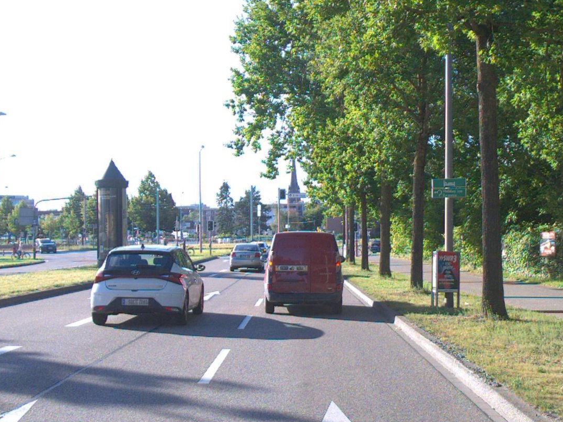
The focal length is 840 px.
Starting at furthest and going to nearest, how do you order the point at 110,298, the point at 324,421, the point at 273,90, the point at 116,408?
the point at 273,90, the point at 110,298, the point at 116,408, the point at 324,421

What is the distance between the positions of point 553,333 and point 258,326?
5523 millimetres

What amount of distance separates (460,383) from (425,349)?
289 centimetres

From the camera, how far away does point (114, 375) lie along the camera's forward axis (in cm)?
980

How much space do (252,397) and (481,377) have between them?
249cm

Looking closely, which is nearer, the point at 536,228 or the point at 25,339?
the point at 25,339

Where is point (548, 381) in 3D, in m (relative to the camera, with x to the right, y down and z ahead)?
(2.68, 1.63, 8.35)

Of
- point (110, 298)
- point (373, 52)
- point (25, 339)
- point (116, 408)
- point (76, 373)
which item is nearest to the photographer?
point (116, 408)

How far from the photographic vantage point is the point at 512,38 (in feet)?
48.0

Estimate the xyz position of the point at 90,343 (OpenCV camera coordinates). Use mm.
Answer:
(-2915, 1924, 12922)

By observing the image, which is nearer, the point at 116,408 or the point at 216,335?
the point at 116,408

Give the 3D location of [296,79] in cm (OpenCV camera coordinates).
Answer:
(56, -467, 3169)

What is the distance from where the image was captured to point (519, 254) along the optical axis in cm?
3170

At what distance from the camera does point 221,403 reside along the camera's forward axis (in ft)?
26.5

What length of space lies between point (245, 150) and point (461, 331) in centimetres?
2497

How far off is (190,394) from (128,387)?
0.86 m

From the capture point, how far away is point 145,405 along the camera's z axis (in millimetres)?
8129

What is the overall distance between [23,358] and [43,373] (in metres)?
1.44

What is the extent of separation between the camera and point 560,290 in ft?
76.6

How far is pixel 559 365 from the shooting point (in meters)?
9.29

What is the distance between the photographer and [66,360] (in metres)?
11.0

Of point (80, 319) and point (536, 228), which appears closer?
point (80, 319)

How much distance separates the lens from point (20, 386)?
908 cm
